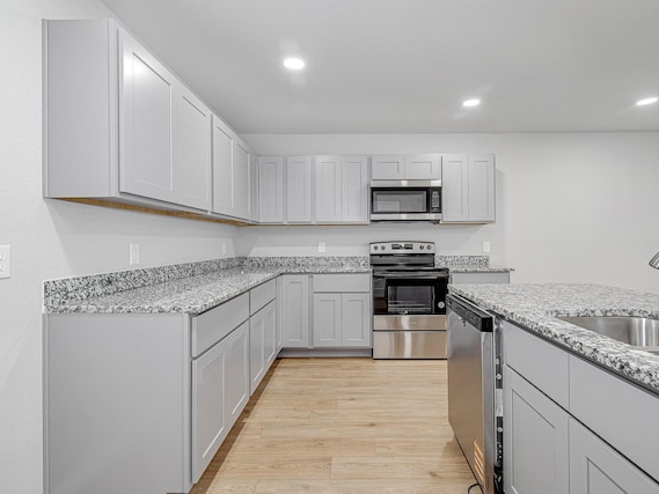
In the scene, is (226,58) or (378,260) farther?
(378,260)

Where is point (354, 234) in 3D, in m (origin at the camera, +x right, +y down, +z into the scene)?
(0.31, -0.15, 4.15)

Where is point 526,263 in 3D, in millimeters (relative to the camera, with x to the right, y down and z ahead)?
(2379, 196, 4107)

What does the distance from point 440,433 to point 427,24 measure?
99.2 inches

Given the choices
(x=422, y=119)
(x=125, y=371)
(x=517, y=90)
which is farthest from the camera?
(x=422, y=119)

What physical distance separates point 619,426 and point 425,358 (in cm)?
275

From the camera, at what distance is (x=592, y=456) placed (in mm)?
933

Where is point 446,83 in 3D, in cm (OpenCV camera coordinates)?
(96, -134, 282)

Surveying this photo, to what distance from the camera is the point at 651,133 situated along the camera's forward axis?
4.06 meters

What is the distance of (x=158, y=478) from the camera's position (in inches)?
60.0

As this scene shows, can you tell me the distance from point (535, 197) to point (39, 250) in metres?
4.58

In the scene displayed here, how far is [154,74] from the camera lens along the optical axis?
179cm

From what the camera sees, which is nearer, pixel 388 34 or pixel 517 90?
pixel 388 34

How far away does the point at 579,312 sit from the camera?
136 centimetres

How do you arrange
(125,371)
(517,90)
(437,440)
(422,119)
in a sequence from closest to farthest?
(125,371), (437,440), (517,90), (422,119)

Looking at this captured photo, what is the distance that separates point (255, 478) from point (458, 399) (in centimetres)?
116

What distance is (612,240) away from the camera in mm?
4080

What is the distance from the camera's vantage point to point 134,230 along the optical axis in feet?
7.22

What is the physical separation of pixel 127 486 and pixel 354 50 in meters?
2.70

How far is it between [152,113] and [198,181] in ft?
1.96

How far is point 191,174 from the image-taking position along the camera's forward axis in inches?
87.6

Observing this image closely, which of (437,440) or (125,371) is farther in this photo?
(437,440)

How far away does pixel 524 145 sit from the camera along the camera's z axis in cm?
410
